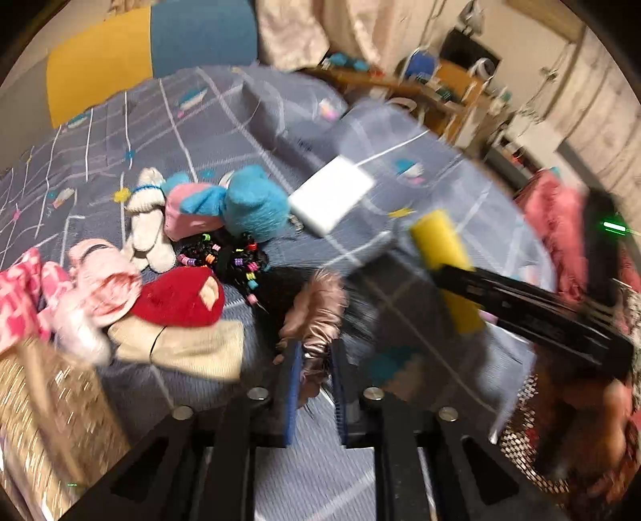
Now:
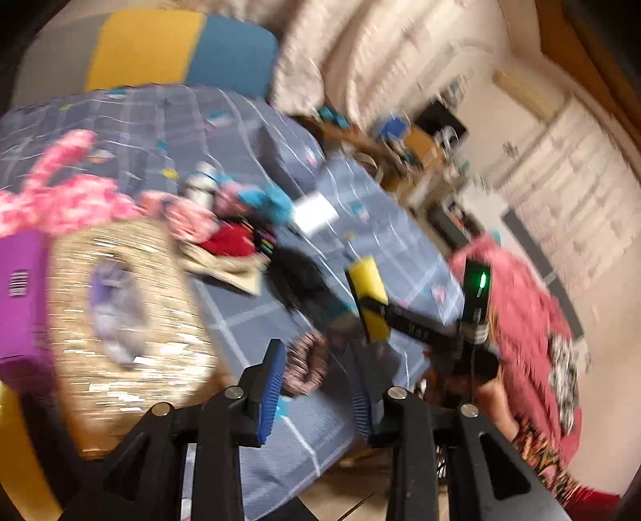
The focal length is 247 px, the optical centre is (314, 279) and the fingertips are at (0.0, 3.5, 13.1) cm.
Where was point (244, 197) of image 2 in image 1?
[200, 207]
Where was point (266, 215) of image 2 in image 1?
[237, 226]
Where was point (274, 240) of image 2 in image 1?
[257, 265]
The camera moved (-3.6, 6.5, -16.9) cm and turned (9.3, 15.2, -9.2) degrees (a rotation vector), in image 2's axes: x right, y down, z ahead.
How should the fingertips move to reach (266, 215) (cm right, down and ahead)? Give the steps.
In image 1: (237, 226)
Lens distortion: small
Corrected for the turn = (237, 226) rotated by (-9.3, -15.2, 9.2) degrees = (168, 245)
Shift in x = 168 - 266 = -98 px
Pixels from centre = 168 - 314 = -146 px
Depth = (focal length * move right - pixels from centre * move ahead) / shift = (247 * (-3.6) - (-146) * (-16.9)) / (-98) = (-889.2 - 2467.4) / (-98) = -3356.6 / (-98) = 34.3 cm
Right of the camera ~ -7.0 cm
Down from the camera ~ -9.3 cm
Offset = (right, down, depth) - fingertips = (-7.0, -9.3, 34.3) - (0.0, 3.5, 13.1) = (-7.0, -12.8, 21.2) cm
Between the fingers? no
